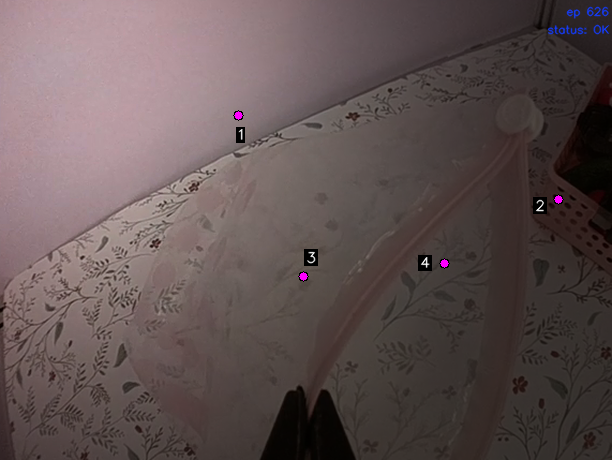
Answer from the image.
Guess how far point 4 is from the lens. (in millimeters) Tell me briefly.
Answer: I'd estimate 322 mm.
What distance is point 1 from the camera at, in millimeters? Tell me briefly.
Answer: Roughly 469 mm from the viewpoint.
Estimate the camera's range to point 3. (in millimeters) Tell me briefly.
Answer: Point 3 sits about 369 mm away.
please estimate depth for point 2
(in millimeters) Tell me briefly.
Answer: I'd say 308 mm.
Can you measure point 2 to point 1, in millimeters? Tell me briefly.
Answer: It's about 401 mm.
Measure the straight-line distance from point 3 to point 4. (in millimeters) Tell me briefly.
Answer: About 139 mm apart.
